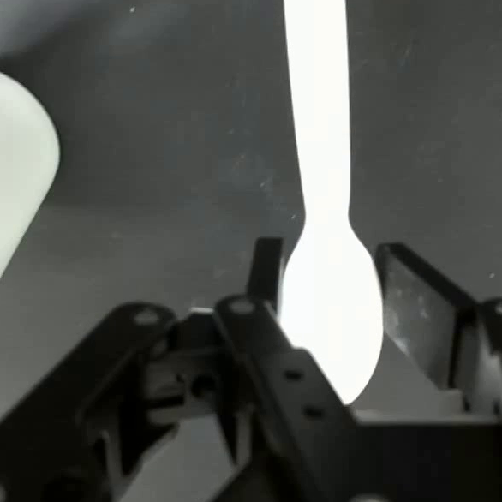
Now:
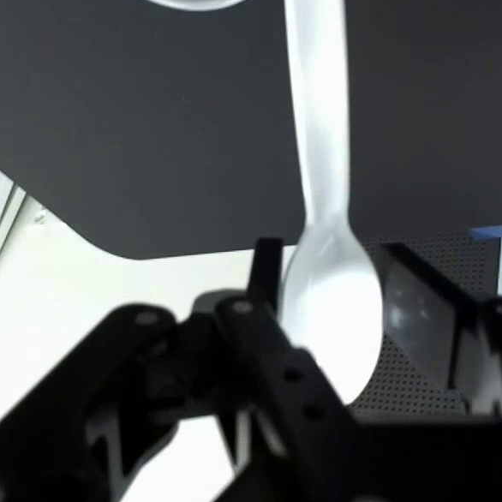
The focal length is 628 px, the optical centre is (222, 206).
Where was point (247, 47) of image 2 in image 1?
out of view
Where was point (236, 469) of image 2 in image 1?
moved
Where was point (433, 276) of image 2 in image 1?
on the gripper
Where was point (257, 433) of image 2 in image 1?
on the gripper
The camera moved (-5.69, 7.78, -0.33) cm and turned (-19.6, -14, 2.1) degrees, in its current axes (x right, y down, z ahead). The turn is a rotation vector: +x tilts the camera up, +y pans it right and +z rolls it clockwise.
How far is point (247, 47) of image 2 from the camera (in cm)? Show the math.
In image 1: out of view, so can't triangulate
Estimated depth ≈ 41.9 cm
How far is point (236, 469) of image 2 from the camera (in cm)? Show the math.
In image 1: it moved, so can't triangulate
Estimated depth ≈ 11.2 cm
